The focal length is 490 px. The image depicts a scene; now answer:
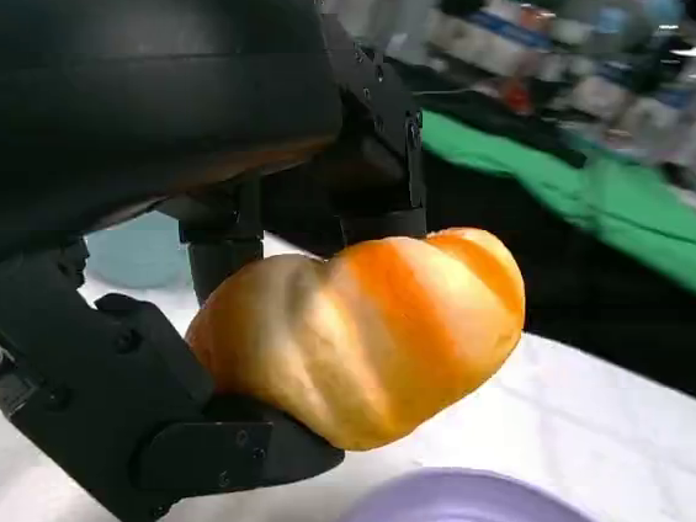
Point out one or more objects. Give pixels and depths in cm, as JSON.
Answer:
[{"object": "desk", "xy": [639, 430], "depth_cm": 39.1}]

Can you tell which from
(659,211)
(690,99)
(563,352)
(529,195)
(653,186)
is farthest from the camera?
(690,99)

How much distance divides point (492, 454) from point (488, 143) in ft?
1.741

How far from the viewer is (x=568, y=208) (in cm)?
62.0

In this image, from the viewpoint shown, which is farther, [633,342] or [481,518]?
[633,342]

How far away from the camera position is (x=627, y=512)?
30.0cm

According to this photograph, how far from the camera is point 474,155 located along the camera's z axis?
64.2 centimetres

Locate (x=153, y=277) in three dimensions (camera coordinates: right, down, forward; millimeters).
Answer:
(-132, 11, 330)

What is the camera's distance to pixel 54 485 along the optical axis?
0.198 m

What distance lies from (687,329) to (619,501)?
43.2cm

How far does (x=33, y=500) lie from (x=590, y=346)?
25.65 inches

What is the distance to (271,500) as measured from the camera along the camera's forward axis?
22.6cm

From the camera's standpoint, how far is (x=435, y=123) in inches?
28.71

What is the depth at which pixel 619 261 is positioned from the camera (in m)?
0.621

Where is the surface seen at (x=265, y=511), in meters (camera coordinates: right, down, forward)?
(-0.038, 0.116, 0.220)

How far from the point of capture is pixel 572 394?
0.405 metres

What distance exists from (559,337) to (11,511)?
0.634m
